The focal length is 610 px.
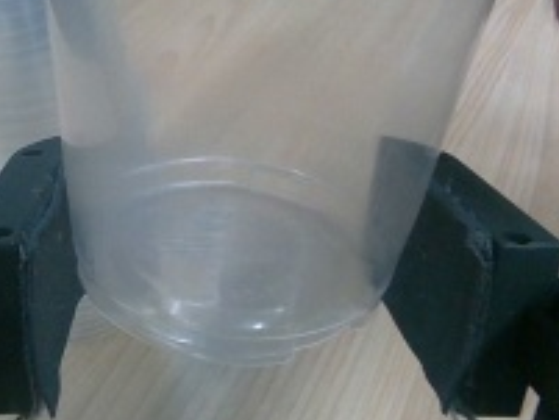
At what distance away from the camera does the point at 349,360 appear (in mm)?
240

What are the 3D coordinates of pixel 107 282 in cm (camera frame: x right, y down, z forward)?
(-2.6, 1.1, 8.9)

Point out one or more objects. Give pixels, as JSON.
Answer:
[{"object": "clear plastic cup", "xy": [251, 109]}]

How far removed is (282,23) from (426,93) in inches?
0.78

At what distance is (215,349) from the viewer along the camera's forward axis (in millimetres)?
90

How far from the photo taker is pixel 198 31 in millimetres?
65

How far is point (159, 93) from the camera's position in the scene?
0.069 m

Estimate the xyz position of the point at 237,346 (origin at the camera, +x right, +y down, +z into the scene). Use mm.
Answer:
(-6, 20, 90)

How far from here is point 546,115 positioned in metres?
0.351

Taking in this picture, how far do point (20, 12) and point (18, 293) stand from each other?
9.1 centimetres

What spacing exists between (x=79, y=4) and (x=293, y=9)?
0.082 ft

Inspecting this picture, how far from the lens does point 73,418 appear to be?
0.211m

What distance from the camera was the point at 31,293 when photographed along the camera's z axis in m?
0.074

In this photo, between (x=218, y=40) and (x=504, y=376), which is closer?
(x=218, y=40)

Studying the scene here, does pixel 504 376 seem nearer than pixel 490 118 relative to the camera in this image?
Yes

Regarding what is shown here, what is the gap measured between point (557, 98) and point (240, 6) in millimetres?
340

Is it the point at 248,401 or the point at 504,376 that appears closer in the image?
the point at 504,376

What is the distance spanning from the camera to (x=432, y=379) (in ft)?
0.316
